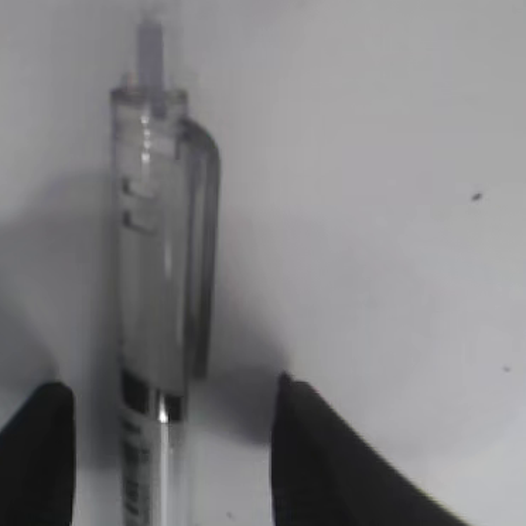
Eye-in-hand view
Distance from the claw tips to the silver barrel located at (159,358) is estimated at 2.0 cm.
